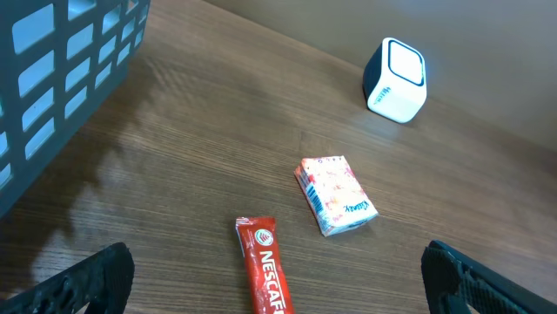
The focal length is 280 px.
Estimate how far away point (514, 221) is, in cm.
41.9
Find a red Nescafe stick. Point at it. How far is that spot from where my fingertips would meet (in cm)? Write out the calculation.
Where the fingertips would meet: pixel (276, 257), depth ≈ 9.5 cm
Red Nescafe stick: pixel (254, 227), depth ≈ 22.2 cm
Ahead = object depth − fingertip depth = 22.2 − 9.5 = 12.7 cm
Right of the fingertips ≈ -1.8 cm
Down from the fingertips ≈ 2.1 cm
Distance = √(ahead² + right² + down²) = √(12.7² + (-1.8)² + 2.1²) = 13.0 cm
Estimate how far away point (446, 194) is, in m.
0.39
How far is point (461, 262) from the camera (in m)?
0.08
